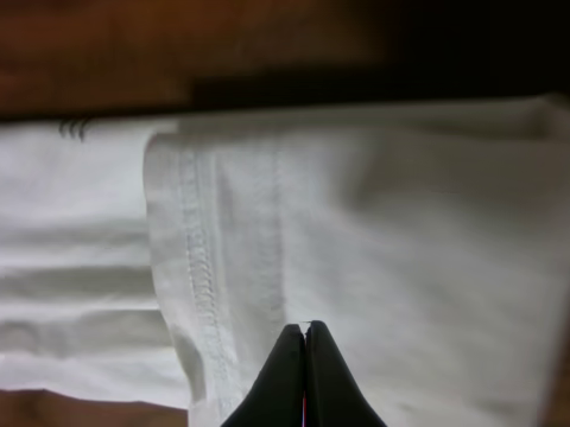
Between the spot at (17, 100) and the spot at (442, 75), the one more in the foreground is the spot at (442, 75).
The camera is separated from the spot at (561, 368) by 15.0 centimetres.
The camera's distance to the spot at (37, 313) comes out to 21.1 centimetres.
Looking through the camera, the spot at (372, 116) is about 11.6 centimetres away.
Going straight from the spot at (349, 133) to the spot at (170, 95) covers 6.8 centimetres.
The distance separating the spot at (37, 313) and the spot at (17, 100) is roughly 11.4 centimetres.
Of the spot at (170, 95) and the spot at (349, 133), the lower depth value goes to the spot at (349, 133).
